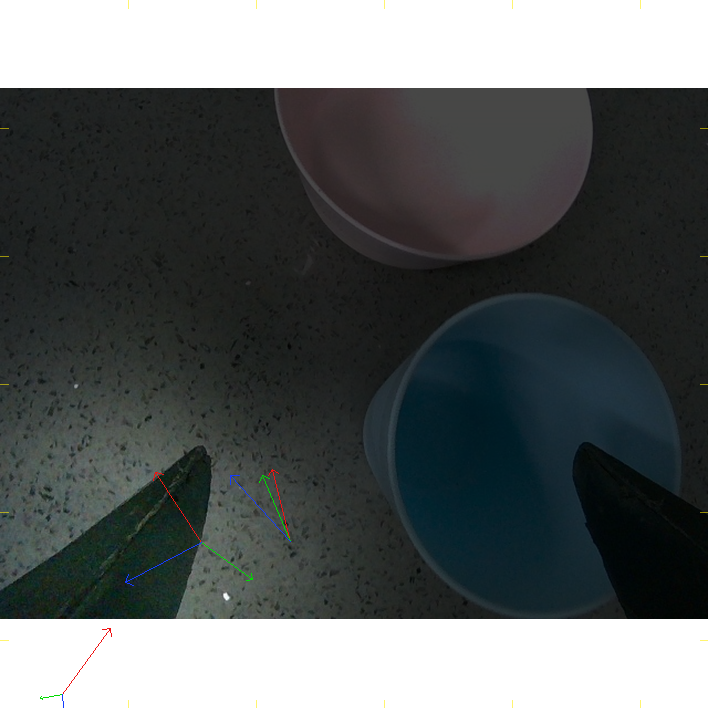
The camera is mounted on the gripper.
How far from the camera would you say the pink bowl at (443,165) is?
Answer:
In this image, the depth of the pink bowl at (443,165) is roughly 19.7 cm.
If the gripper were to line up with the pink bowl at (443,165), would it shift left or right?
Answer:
Relative to the gripper, the pink bowl at (443,165) is on the right.
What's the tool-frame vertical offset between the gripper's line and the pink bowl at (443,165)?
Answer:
The tool-frame vertical offset from the gripper line to the pink bowl at (443,165) comes out to 4.6 cm up.
